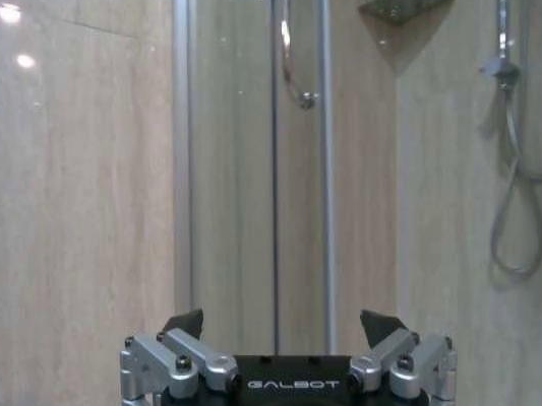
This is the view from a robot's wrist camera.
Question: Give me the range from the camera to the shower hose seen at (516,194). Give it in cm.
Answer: 92.2 cm.

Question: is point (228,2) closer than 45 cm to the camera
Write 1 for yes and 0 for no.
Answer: 0

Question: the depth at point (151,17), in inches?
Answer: About 30.0 in.

